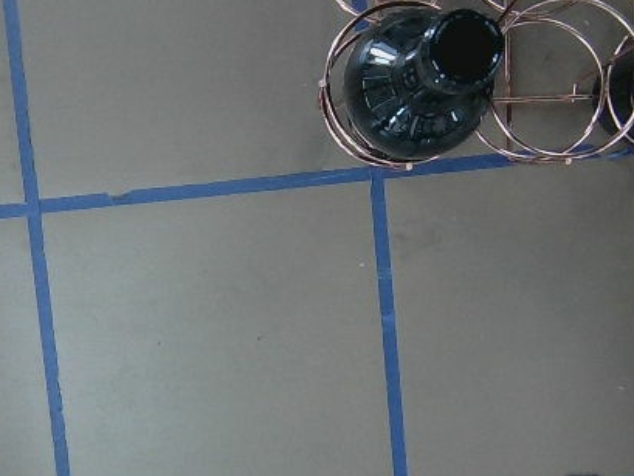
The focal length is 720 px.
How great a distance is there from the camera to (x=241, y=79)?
493 mm

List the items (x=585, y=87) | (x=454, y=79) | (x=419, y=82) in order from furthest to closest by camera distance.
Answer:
1. (x=585, y=87)
2. (x=419, y=82)
3. (x=454, y=79)

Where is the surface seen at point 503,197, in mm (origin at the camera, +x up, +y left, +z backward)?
(28, -129, -501)

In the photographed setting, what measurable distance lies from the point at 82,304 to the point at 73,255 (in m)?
0.036

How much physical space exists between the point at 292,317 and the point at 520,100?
8.54 inches

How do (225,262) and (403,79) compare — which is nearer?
(403,79)

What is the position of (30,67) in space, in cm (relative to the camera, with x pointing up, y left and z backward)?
(11.9, 20.0, -49.1)

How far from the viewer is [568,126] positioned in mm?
496

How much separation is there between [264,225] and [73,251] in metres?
0.137

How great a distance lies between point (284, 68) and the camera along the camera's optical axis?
0.492 metres

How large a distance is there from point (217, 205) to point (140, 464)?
0.197m

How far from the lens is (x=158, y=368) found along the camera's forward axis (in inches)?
20.14

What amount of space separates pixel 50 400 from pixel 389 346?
248 millimetres

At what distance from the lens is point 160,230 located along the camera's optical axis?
1.647 ft

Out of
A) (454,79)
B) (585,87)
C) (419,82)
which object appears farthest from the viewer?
(585,87)

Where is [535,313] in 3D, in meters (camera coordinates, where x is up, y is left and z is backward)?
(-0.053, -0.153, -0.509)

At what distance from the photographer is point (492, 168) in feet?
1.639

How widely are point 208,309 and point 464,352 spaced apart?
18.4 centimetres

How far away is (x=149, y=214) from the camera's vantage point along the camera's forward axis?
50.1cm

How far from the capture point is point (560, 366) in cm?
51.3

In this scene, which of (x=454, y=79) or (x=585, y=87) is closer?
(x=454, y=79)

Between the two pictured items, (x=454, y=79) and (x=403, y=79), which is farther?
(x=403, y=79)

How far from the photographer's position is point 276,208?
50.1 cm
